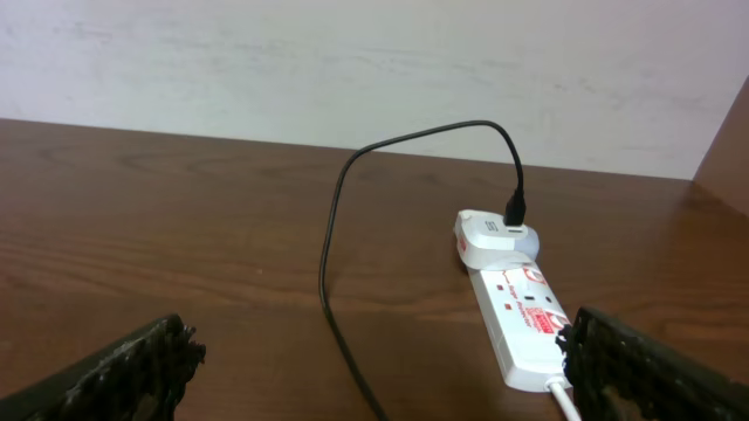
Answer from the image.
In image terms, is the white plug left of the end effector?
No.
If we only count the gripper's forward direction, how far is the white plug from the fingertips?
Approx. 6.7 inches.
